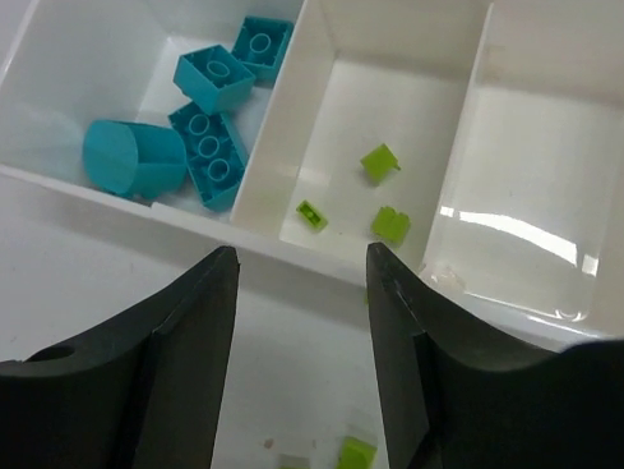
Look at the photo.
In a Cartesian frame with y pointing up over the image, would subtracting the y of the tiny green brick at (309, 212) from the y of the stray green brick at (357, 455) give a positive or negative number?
negative
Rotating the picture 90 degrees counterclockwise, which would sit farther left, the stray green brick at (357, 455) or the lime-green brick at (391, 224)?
the lime-green brick
